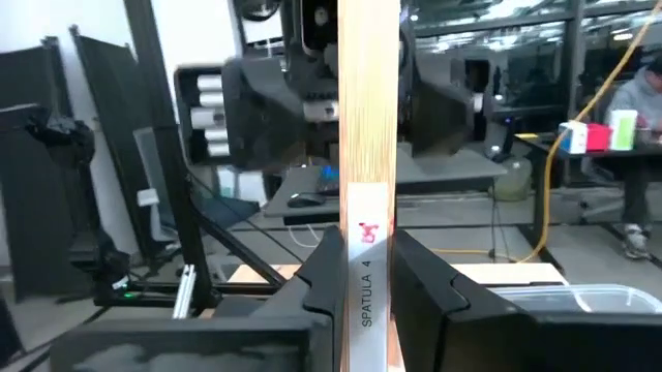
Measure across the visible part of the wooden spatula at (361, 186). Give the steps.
Real size: about 1.4 cm
Edges: (340, 186), (394, 186)
Size in the image = 394 - 340 = 54 px
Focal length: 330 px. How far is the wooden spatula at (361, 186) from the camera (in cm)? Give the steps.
Distance from the camera = focal length * real size / size in the image = 330 * 1.4 / 54 = 8.6 cm
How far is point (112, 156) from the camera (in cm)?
261.6
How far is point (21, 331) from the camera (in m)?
2.24
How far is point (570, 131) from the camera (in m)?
2.40
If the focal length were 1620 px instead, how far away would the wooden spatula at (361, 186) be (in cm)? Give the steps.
Distance from the camera = focal length * real size / size in the image = 1620 * 1.4 / 54 = 42.0 cm
